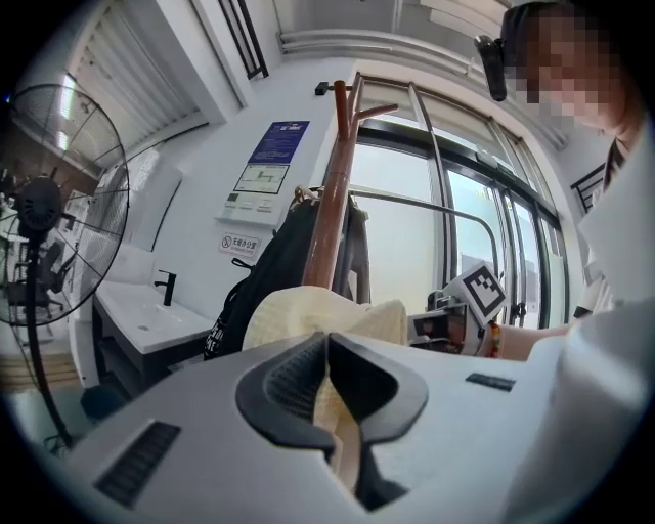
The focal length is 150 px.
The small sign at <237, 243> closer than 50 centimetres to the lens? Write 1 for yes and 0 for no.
0

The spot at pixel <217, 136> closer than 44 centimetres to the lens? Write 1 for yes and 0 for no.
0

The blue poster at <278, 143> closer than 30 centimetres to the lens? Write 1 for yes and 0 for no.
0

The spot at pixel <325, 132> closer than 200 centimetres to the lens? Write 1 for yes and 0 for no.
1

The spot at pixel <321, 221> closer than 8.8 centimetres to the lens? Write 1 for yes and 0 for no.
0

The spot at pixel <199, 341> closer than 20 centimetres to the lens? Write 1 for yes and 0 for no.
0

